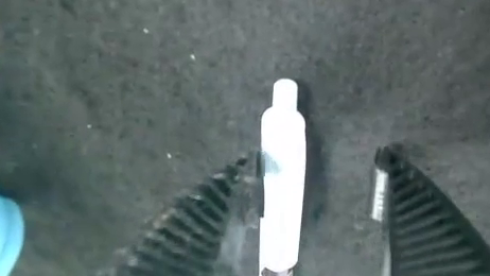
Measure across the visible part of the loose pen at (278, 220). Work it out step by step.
Actual span ≈ 1.2 cm
Edge pixels: (260, 220), (301, 221)
Span in the image = √((301 − 260)² + (221 − 220)²) = 41 px
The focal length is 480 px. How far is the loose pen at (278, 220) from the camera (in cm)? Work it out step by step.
Distance = focal length × actual span / span in the image = 480 × 1.2 / 41 = 14.0 cm
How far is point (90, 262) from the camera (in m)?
0.162
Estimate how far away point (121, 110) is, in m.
0.127
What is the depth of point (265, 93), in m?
0.121
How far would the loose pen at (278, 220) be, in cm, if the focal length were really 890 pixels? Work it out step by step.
Distance = focal length × actual span / span in the image = 890 × 1.2 / 41 = 26.0 cm
